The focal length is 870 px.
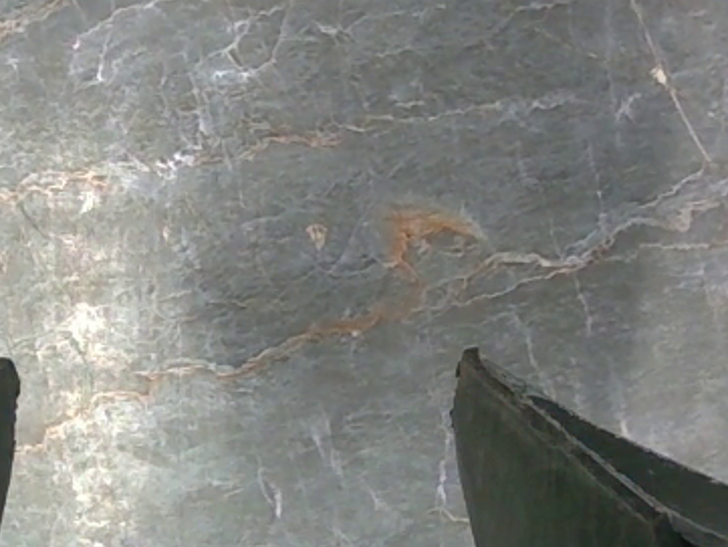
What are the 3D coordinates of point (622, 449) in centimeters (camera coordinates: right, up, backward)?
(3.0, -2.0, -10.6)

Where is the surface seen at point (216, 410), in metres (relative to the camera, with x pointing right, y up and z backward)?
(-0.033, -0.031, -0.192)

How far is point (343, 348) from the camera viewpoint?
0.187m

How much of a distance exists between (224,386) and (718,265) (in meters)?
0.103

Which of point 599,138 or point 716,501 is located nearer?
point 716,501

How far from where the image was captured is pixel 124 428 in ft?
0.637

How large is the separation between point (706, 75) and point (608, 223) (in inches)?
1.27

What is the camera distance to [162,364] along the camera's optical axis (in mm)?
191

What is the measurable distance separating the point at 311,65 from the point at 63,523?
0.120 m

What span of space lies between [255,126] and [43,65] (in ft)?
0.161

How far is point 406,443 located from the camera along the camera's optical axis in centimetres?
19.0

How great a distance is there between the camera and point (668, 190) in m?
0.178

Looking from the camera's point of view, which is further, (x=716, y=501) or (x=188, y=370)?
(x=188, y=370)

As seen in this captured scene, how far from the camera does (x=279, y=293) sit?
0.612ft

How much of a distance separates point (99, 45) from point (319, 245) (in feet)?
0.209

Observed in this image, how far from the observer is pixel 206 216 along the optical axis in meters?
0.185

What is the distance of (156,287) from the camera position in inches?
7.41

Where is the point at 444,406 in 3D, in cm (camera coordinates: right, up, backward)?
(1.6, -2.8, -18.8)

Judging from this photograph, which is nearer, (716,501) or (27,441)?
(716,501)

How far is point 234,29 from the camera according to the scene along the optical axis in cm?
17.9

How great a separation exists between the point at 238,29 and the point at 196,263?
0.164ft
